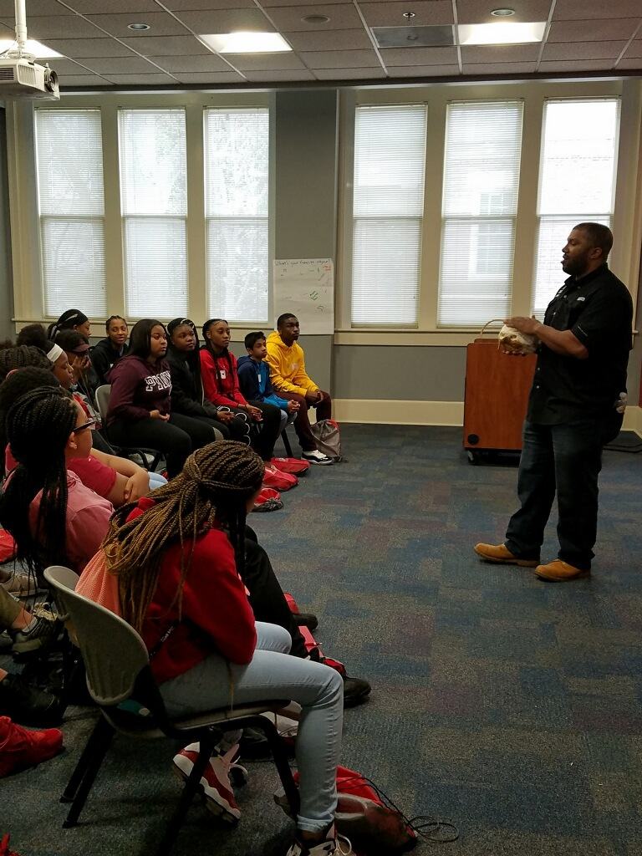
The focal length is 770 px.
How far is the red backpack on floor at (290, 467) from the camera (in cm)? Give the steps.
Opposite edges: (272, 458), (307, 470)
True size ≈ 28.0 cm
Apparent size = √((307 − 272)² + (470 − 458)²) = 37 px
Distance from the camera = focal length × true size ÷ apparent size = 770 × 28.0 ÷ 37 = 582.7 cm
